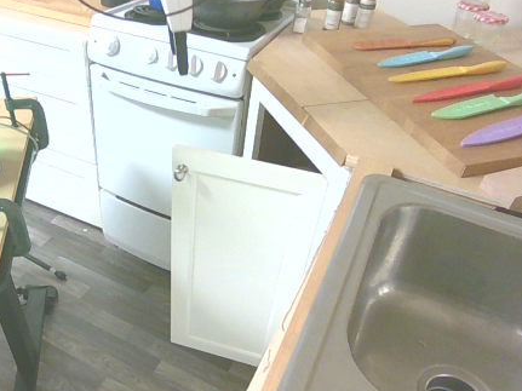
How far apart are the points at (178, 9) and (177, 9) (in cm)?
0.2
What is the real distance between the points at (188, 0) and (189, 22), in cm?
3.4
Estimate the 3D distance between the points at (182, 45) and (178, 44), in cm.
0.7
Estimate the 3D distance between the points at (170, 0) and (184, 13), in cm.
3.1
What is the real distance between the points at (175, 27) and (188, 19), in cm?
2.5
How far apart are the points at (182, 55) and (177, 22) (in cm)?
9.0
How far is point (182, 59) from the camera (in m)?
0.88
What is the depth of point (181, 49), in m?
0.86
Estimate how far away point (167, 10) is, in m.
0.77
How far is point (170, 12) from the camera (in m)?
0.77
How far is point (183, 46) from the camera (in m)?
0.85
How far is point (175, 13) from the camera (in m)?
0.78
